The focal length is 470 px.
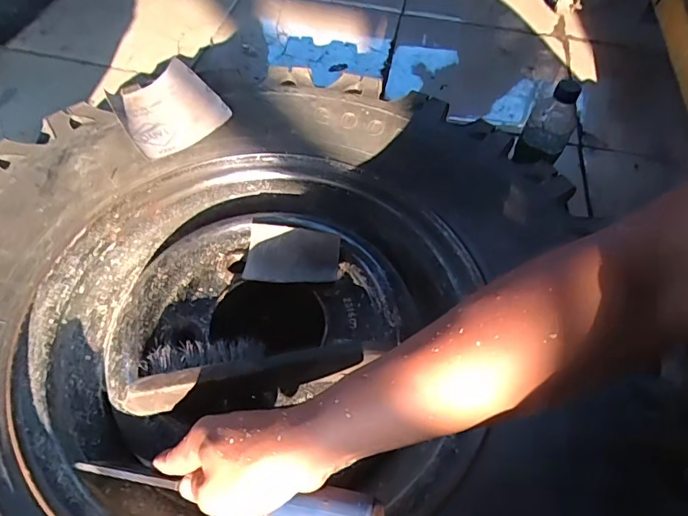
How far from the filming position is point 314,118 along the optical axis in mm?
588

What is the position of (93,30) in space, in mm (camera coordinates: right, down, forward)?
(-561, -509, 1045)

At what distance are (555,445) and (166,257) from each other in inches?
15.96

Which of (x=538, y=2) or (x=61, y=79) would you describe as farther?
(x=538, y=2)

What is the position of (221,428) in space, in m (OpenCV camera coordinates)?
(-0.079, 0.110, 0.302)

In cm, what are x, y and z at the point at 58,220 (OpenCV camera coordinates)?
(-29.8, -3.9, 48.8)

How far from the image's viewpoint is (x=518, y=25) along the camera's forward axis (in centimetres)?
123.3

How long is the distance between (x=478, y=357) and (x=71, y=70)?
1053 mm

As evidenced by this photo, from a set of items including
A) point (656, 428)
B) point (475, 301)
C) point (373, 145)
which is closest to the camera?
point (475, 301)

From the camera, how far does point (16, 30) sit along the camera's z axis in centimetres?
103.8

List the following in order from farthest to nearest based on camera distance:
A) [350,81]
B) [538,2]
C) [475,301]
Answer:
[538,2] → [350,81] → [475,301]

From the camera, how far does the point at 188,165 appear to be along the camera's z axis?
56.1 centimetres

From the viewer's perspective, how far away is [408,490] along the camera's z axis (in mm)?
376

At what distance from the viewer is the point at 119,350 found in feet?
1.438

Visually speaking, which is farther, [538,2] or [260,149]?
[538,2]

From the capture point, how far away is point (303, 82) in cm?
63.7

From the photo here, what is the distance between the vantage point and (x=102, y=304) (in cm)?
49.9

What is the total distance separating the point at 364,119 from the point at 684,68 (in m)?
0.768

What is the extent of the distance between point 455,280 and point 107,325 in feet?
1.212

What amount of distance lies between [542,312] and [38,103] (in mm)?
1000

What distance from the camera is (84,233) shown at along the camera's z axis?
0.496 m

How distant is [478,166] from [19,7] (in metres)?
1.094

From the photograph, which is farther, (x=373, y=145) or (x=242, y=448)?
(x=373, y=145)
